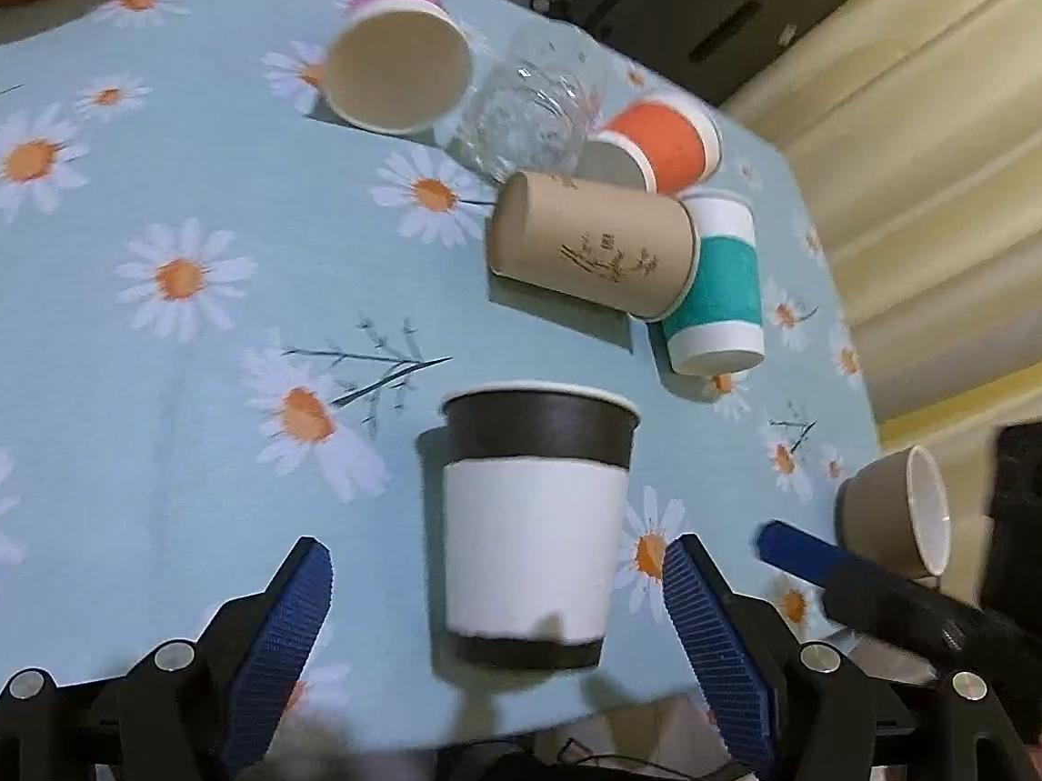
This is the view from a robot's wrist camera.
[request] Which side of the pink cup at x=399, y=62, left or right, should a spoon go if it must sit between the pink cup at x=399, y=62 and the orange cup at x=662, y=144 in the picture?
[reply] right
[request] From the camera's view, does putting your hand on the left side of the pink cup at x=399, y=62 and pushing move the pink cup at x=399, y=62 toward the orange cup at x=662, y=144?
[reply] yes
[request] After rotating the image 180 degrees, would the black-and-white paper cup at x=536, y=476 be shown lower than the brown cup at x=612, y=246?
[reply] no
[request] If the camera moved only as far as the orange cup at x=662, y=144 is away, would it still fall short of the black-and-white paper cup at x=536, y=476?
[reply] no
